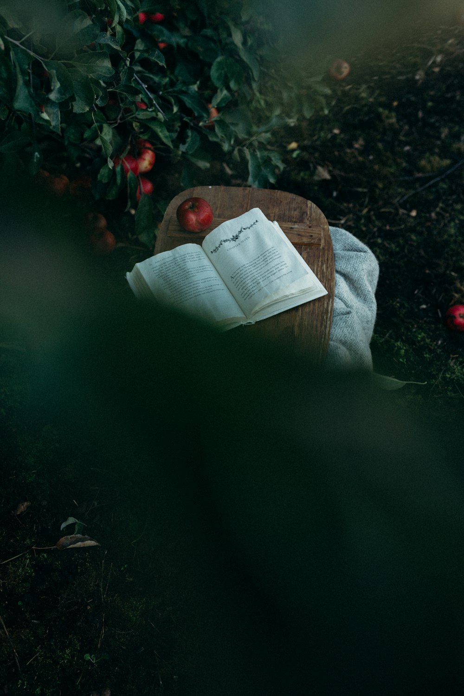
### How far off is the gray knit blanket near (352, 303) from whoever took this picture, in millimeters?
845 millimeters.

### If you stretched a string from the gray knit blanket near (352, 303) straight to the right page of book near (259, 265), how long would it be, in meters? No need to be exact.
Around 0.17 meters.

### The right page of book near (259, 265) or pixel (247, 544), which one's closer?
Pixel (247, 544) is in front.

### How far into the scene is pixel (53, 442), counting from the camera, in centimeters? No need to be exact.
It's roughly 94 centimeters from the lens.

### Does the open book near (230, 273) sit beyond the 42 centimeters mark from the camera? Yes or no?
Yes

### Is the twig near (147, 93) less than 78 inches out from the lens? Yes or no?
Yes

